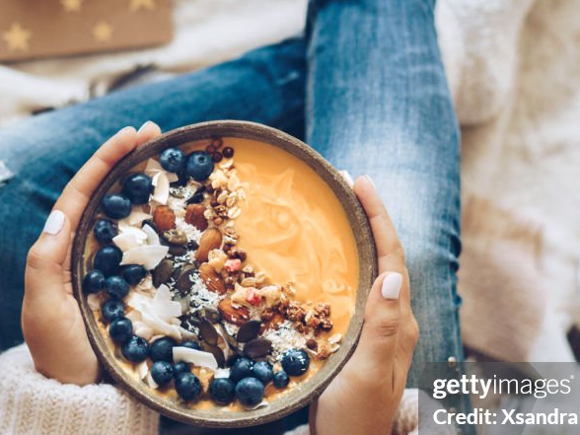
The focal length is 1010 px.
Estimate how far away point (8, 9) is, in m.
0.736
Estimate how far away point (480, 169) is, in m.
0.742
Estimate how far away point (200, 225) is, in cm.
49.7
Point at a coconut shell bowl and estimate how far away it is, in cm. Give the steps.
Location: (223, 272)
Opposite edges: (195, 423), (250, 123)
Size in pixels = √((250 − 195)² + (423 − 123)²) = 305 px
Physical size ≈ 15.0 cm
Depth = focal length × physical size ÷ size in pixels = 1010 × 15.0 ÷ 305 = 49.7 cm
